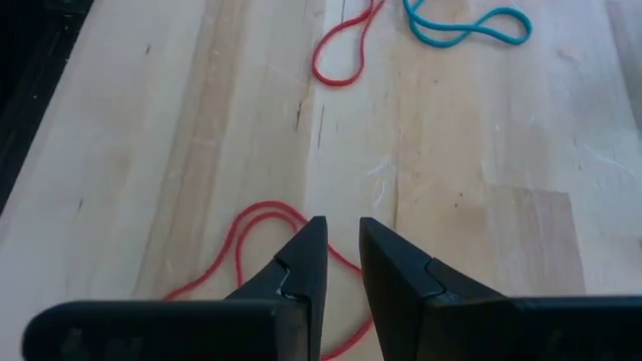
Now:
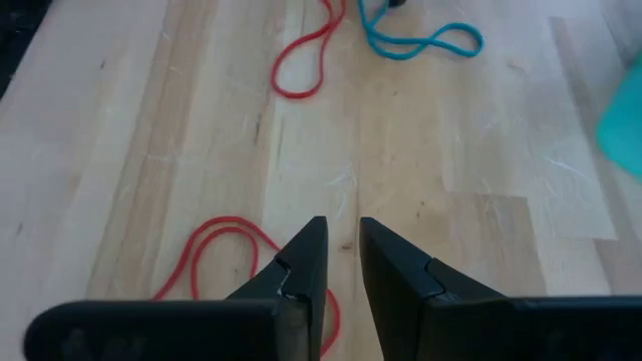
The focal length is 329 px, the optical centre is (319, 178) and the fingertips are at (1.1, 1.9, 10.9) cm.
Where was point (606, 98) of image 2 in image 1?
out of view
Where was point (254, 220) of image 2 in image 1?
[295, 205]
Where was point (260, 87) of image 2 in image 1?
[300, 74]
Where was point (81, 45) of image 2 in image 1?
[128, 30]
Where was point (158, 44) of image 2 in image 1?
[201, 27]
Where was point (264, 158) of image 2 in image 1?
[304, 146]
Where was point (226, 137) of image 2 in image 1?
[267, 124]
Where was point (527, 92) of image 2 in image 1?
[576, 83]
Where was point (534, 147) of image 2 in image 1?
[580, 142]
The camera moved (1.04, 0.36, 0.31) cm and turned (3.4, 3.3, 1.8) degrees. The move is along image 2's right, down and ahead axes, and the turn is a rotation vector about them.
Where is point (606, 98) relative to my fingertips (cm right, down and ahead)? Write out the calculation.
Match in image 1: out of view, so can't triangulate
Depth by eye ≈ 19.6 cm
Right of the camera ≈ 17.4 cm
Down from the camera ≈ -4.8 cm
From the fingertips = (right, down, depth) − fingertips = (17.4, -4.8, 19.6) − (1.1, 1.9, 10.9) = (16.3, -6.7, 8.7) cm
Between the fingers? no
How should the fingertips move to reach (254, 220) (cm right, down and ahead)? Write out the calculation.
Match in image 1: (295, 205)
Lens distortion: small
Without the rotation = (295, 205) rotated by (-3.4, -3.3, -1.8) degrees = (277, 226)
Shift in x = 277 − 254 = 23 px
Pixels from centre = 277 − 319 = -42 px
Depth = (focal length × move right − pixels from centre × move ahead) / shift = (329 × 1.04 − (-42) × 0.31) / 23 = (342.16 − (-13.02)) / 23 = 355.18 / 23 = 15.4 cm
Right of the camera = (x − centre x) × depth / focal length = (254 − 319) × 15.4 / 329 = -3.0 cm
Down from the camera = (y − centre y) × depth / focal length = (220 − 178) × 15.4 / 329 = 2.0 cm
From the fingertips = (right, down, depth) − fingertips = (-3.0, 2.0, 15.4) − (1.1, 1.9, 10.9) = (-4.1, 0.1, 4.5) cm
Between the fingers? no
